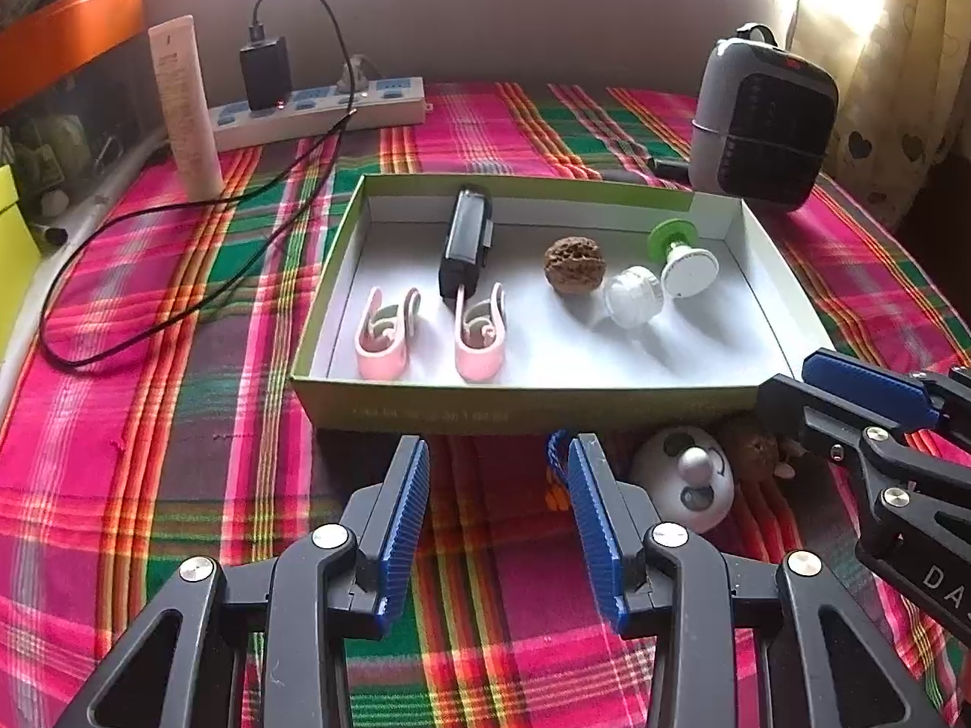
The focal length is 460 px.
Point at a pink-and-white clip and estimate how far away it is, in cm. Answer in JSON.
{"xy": [479, 324], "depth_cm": 20.4}
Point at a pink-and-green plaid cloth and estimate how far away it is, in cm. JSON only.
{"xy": [180, 448], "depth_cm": 16.4}
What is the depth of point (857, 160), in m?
0.562
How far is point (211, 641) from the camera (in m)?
0.049
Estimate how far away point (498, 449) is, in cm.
17.7
